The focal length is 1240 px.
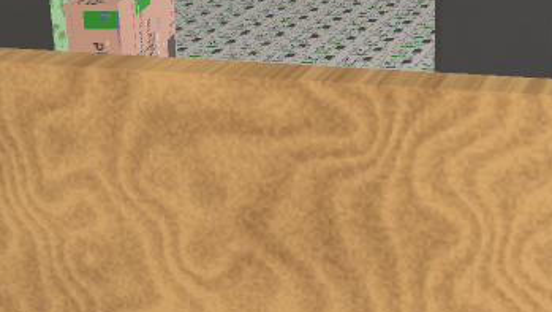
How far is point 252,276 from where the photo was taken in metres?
0.486

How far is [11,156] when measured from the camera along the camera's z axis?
1.660 ft

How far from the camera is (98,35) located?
44.10 inches

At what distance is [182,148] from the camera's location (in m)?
0.478

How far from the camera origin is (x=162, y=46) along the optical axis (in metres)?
1.254

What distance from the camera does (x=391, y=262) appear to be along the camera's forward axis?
46.3 cm

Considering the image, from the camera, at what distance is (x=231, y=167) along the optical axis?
0.473 m
